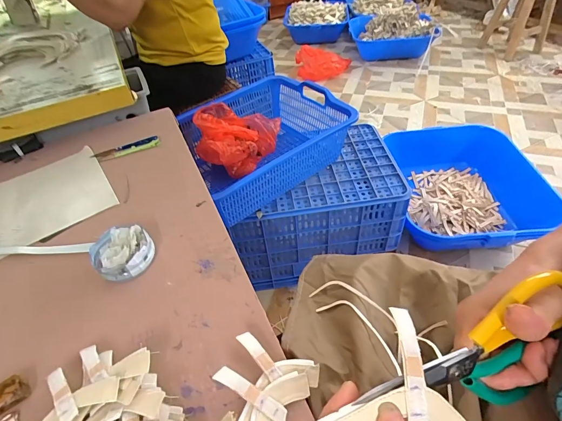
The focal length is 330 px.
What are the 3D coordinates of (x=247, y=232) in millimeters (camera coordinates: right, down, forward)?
(-98, 65, 950)

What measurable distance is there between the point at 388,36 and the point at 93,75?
6.989 ft

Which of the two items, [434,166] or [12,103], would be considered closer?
[12,103]

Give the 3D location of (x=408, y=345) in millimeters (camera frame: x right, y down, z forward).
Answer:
(80, 85, 206)

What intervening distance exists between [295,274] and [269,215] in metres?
0.323

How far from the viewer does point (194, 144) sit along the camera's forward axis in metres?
1.040

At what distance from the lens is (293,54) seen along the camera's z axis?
256.2 cm

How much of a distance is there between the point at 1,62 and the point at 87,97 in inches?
11.66

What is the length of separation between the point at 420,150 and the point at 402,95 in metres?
0.770

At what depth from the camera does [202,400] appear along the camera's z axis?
301mm

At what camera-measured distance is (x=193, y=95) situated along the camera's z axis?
1.039 meters

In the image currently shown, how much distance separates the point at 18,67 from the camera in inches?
26.40

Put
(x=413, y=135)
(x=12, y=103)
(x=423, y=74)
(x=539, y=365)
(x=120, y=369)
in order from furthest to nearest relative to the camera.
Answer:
(x=423, y=74) > (x=413, y=135) > (x=12, y=103) > (x=120, y=369) > (x=539, y=365)

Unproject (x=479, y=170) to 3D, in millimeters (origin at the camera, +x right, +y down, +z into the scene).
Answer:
(842, -169, 1391)

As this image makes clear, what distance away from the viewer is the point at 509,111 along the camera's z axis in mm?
1789

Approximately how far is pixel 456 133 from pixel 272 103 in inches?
32.23

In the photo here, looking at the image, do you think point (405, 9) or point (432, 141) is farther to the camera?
point (405, 9)

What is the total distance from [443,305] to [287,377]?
245mm

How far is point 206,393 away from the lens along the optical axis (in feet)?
1.003

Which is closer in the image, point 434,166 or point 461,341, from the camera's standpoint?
point 461,341

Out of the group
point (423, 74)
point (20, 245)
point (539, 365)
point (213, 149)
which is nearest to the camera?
point (539, 365)

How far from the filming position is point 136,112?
678mm

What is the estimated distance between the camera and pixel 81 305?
382 millimetres
